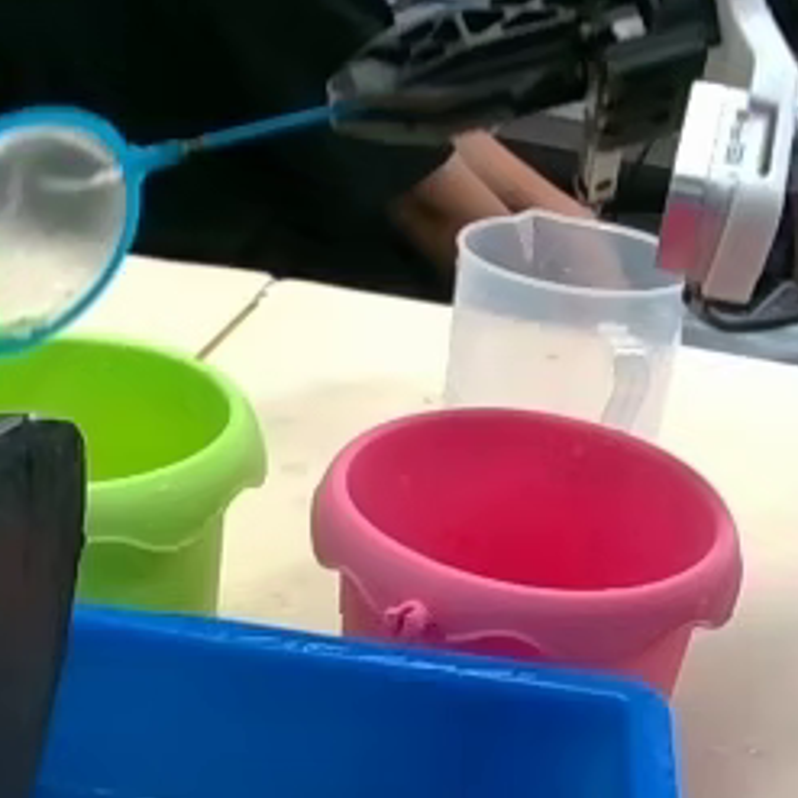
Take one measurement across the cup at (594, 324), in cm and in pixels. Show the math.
Physical size ~ 8.5 cm
Opposite edges: (453, 301), (679, 338)
Size in pixels = sqrt((679 - 453)**2 + (338 - 301)**2) = 229 px
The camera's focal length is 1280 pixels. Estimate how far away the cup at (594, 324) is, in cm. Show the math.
Distance = focal length * physical size / size in pixels = 1280 * 8.5 / 229 = 47.5 cm
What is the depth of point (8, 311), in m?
0.383
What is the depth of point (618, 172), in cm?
41.7
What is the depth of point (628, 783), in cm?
27.4
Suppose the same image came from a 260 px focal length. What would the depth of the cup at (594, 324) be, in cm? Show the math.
Distance = focal length * physical size / size in pixels = 260 * 8.5 / 229 = 9.7 cm
